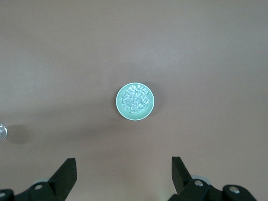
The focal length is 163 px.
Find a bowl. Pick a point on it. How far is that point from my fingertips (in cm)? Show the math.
Where the fingertips would meet: at (124, 160), depth ~ 16.4 cm
Bowl: at (119, 102), depth ~ 59.2 cm
Ahead = object depth - fingertip depth = 59.2 - 16.4 = 42.8 cm
Right of the fingertips ~ -4.5 cm
Down from the fingertips ~ -5.5 cm
Straight-line distance = sqrt(ahead**2 + right**2 + down**2) = sqrt(42.8**2 + (-4.5)**2 + (-5.5)**2) = 43.4 cm
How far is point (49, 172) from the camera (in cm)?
67.3
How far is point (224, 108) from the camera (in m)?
0.62
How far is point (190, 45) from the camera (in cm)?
58.8
